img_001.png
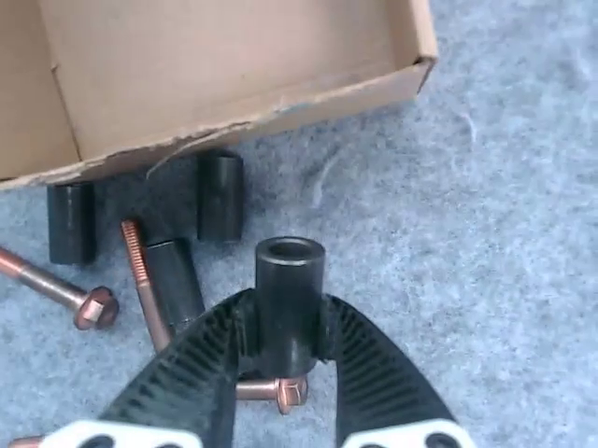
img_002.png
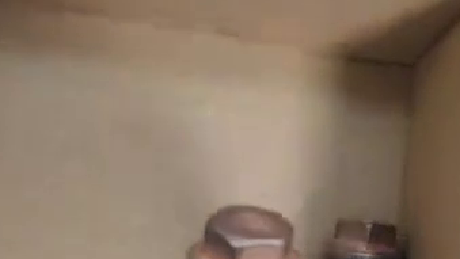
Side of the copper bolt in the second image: right.
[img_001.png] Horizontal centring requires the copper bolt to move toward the right.
